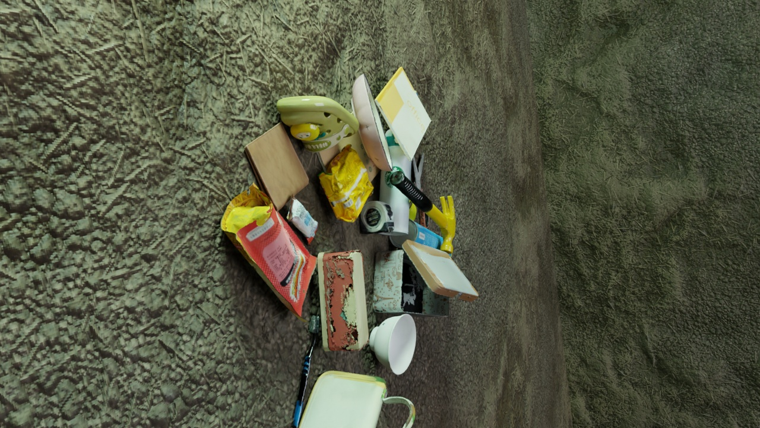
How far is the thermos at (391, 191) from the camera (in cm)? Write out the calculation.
Edges: (395, 140), (391, 233)
True size across the line of sight: about 19.8 cm
Size in the image = sqrt((395 - 391)^2 + (233 - 140)^2) = 93 px
Focal length: about 540 px
Distance from the camera = focal length * true size / size in the image = 540 * 19.8 / 93 = 115.0 cm
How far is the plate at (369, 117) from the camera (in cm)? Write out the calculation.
Edges: (359, 76), (382, 171)
True size across the line of sight: about 19.0 cm
Size in the image = sqrt((382 - 359)^2 + (171 - 76)^2) = 98 px
Distance from the camera = focal length * true size / size in the image = 540 * 19.0 / 98 = 104.7 cm
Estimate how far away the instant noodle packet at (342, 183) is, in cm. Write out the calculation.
Edges: (333, 158), (359, 214)
True size across the line of sight: about 11.3 cm
Size in the image = sqrt((359 - 333)^2 + (214 - 158)^2) = 62 px
Distance from the camera = focal length * true size / size in the image = 540 * 11.3 / 62 = 98.4 cm
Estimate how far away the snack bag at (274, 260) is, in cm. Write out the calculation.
Edges: (222, 215), (305, 320)
True size across the line of sight: about 20.0 cm
Size in the image = sqrt((305 - 222)^2 + (320 - 215)^2) = 134 px
Distance from the camera = focal length * true size / size in the image = 540 * 20.0 / 134 = 80.6 cm
